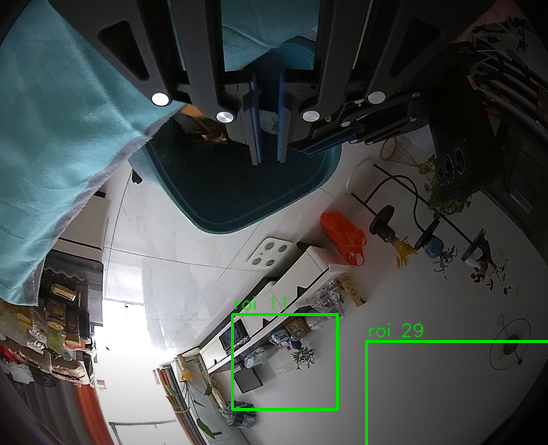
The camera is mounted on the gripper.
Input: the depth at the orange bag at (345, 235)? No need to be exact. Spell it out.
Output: One hundred fifty-six centimetres.
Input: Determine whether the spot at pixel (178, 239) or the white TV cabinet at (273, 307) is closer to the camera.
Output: The spot at pixel (178, 239).
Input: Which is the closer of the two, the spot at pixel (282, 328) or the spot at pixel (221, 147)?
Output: The spot at pixel (221, 147).
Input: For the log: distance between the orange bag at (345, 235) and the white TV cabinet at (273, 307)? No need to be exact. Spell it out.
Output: Eighty-five centimetres.
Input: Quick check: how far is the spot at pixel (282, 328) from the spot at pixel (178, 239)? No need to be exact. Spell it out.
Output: One hundred twenty-four centimetres.
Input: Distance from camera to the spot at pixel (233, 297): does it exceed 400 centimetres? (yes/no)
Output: No.
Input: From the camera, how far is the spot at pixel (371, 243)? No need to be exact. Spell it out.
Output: One hundred sixty-three centimetres.
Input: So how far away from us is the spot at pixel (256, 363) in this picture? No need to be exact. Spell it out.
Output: One hundred eighty-four centimetres.
